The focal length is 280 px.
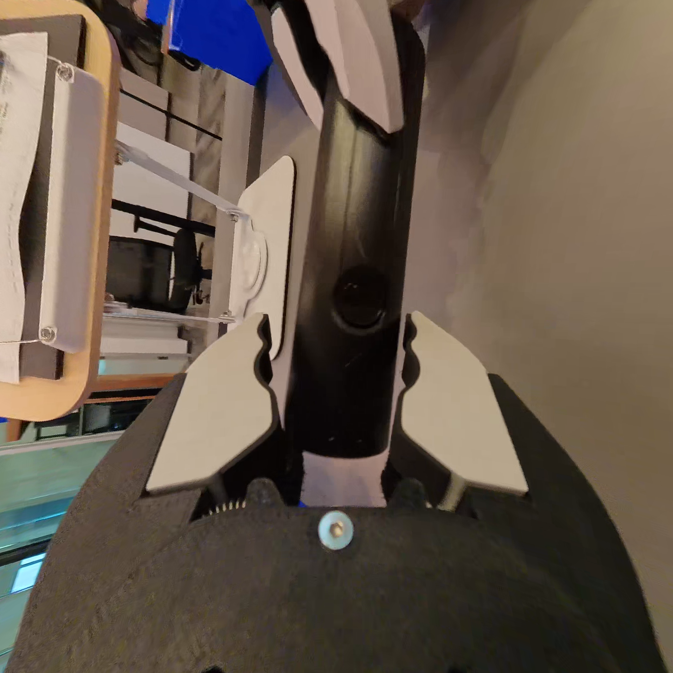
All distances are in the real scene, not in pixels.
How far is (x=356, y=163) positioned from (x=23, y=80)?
314 mm

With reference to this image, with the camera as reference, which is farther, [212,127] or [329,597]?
[212,127]

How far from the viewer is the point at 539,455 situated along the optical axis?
65 millimetres

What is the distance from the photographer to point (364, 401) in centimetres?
10.5

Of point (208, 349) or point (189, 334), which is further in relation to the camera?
point (189, 334)

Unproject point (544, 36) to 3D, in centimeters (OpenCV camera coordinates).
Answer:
(9.4, -13.6, 12.7)

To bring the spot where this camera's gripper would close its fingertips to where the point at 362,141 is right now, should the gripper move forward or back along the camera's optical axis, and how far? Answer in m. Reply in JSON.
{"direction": "back", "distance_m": 0.034}

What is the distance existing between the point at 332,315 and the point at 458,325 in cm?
8.2

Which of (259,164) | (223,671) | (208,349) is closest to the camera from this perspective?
(223,671)

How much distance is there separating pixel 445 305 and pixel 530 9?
0.142 m

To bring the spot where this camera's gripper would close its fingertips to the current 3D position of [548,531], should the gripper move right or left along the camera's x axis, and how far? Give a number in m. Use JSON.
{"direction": "right", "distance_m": 0.039}

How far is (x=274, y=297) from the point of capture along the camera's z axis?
1.019 ft

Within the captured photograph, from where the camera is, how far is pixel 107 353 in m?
3.142

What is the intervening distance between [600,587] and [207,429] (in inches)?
3.20

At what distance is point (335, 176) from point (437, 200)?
83 millimetres

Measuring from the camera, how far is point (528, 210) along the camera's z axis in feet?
0.424

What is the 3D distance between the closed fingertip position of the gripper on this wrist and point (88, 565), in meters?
0.115

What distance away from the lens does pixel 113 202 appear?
59.89 inches

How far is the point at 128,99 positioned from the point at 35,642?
5.945 meters

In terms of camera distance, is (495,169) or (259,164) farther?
(259,164)

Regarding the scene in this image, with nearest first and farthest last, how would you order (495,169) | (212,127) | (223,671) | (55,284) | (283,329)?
1. (223,671)
2. (495,169)
3. (55,284)
4. (283,329)
5. (212,127)

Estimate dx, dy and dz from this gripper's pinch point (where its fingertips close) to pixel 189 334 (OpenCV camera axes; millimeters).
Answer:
(-2010, -16, 3706)

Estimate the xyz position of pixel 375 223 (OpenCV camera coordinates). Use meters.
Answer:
(0.015, -0.043, 0.108)

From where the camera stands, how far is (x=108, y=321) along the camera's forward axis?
355.1cm

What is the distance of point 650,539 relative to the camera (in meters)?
0.095

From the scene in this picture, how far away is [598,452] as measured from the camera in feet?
0.350

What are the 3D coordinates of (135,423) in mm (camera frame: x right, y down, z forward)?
(-52, 23, 73)
